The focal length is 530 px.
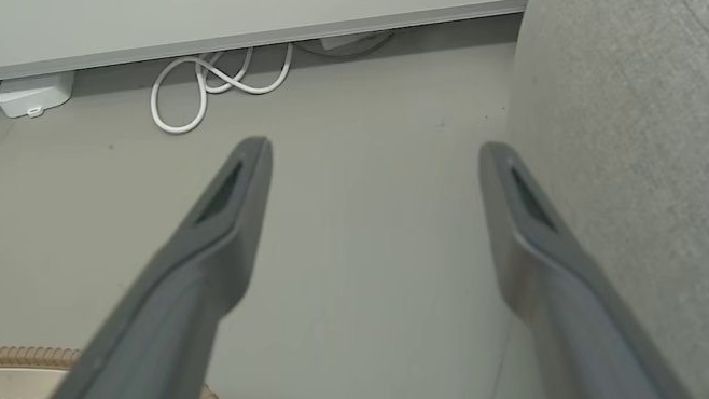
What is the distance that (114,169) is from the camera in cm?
66.2

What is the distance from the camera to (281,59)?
738 millimetres

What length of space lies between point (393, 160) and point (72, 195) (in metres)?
0.39

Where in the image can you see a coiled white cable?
[212,78]

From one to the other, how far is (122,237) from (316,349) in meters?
0.26

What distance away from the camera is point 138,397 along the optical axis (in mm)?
64

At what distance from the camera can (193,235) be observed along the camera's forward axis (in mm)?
83

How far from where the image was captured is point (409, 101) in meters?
0.66

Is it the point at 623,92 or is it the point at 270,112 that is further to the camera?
the point at 270,112

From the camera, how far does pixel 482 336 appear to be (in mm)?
465

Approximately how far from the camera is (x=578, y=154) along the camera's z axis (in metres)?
0.22

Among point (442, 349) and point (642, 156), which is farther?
point (442, 349)

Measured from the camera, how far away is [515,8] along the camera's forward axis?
2.065 ft

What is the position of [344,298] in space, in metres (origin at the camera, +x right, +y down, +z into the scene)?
(-0.010, 0.090, 0.509)

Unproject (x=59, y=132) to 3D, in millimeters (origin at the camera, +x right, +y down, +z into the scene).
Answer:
(-400, -92, 724)

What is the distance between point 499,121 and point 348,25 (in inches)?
8.83

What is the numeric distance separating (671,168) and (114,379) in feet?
0.54

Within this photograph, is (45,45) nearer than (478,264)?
No
